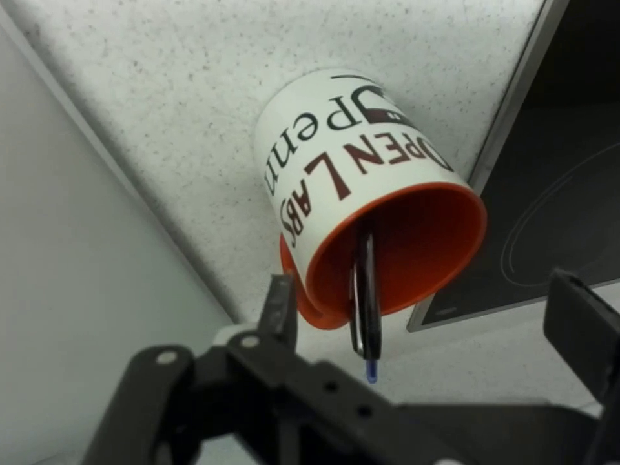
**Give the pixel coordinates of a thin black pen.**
(367, 298)

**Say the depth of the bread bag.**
Not found.

